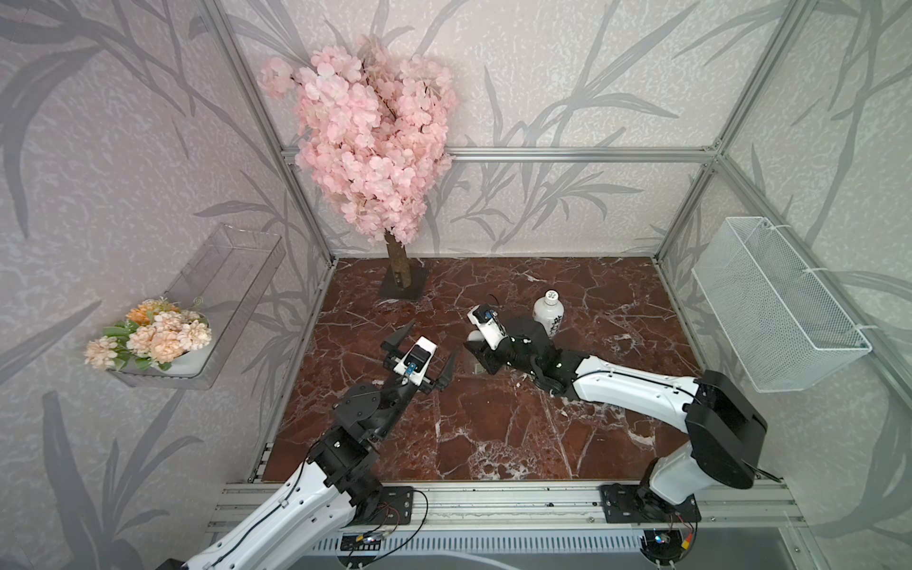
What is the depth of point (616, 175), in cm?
104.3
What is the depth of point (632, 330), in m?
1.040
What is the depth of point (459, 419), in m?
0.873
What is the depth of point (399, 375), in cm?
60.8
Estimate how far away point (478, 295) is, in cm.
113.1
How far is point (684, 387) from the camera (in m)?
0.478
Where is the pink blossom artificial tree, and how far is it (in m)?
(385, 166), 0.650 m
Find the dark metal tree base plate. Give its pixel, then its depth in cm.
(389, 289), 113.6 cm
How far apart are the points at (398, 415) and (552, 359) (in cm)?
29.2
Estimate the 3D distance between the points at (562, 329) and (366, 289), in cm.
63.3
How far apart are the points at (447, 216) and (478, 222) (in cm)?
10.5
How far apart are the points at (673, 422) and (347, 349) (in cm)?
82.6
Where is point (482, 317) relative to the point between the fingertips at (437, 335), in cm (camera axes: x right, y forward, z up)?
8.8, 0.9, 3.3
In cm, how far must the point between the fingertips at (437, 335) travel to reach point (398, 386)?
12.7
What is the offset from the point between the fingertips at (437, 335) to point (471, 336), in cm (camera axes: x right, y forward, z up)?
6.3, 11.1, -1.8
